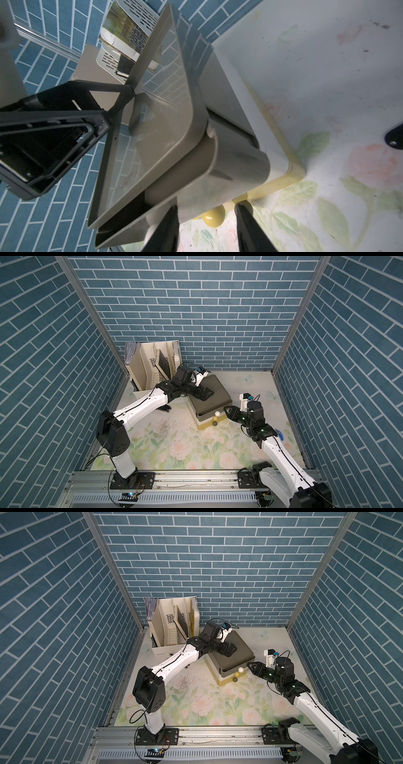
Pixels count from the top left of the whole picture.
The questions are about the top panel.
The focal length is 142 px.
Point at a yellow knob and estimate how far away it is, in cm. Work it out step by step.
Pixel: (215, 216)
Edges: (205, 223), (225, 212)
Apparent span = √((225 − 205)² + (223 − 212)²) = 23 px
Physical span ≈ 2.8 cm
Depth = focal length × physical span / apparent span = 142 × 2.8 / 23 = 17.3 cm
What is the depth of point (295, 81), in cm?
25.9
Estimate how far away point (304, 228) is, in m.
0.196
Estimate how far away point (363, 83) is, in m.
0.193
